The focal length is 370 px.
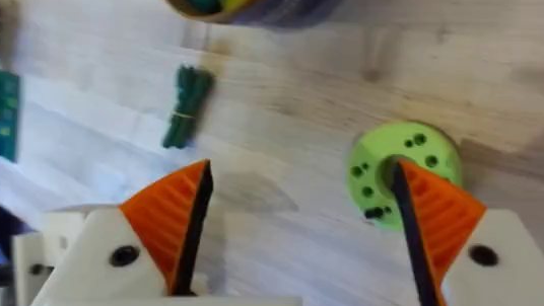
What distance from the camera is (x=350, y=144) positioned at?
326mm

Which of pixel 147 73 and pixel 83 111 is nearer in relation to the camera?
pixel 147 73

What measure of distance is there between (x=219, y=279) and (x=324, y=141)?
21.2 cm

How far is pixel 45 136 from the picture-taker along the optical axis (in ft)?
2.14

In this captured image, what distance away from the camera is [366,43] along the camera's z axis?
12.21 inches

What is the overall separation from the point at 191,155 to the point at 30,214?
0.43 metres

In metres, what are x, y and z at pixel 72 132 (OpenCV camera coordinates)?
(-0.308, -0.032, 0.598)

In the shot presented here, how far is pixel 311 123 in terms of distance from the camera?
348mm

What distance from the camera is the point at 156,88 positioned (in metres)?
0.47

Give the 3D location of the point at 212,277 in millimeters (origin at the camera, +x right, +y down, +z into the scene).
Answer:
(-69, 146, 440)

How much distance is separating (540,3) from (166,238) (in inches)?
10.69

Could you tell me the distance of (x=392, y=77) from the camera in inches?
11.79

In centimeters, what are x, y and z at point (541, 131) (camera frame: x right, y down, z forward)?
(18.5, -1.5, 24.2)

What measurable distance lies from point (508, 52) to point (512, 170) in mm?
84

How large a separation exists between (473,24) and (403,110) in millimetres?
79

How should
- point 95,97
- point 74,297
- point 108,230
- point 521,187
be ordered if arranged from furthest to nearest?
point 95,97, point 521,187, point 108,230, point 74,297

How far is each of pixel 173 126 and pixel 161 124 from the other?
0.06m

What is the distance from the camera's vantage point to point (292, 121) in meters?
0.36

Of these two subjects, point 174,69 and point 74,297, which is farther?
point 174,69

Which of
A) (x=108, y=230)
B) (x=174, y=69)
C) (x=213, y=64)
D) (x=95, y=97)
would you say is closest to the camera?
(x=108, y=230)

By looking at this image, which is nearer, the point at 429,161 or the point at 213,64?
the point at 429,161

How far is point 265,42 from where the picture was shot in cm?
37.2

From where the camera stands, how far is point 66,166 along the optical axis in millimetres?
614
